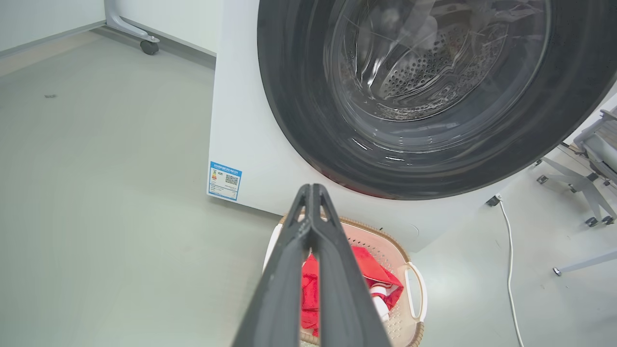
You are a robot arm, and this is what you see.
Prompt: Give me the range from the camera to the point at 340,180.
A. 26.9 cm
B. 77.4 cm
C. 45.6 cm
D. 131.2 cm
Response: C.

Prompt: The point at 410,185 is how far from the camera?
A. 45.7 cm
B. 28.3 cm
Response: A.

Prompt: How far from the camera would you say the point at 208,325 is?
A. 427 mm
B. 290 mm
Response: A.

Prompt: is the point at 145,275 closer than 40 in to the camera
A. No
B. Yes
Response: B.

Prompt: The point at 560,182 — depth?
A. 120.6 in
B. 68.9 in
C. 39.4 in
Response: B.

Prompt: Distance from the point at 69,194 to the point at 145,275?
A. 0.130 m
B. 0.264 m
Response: B.

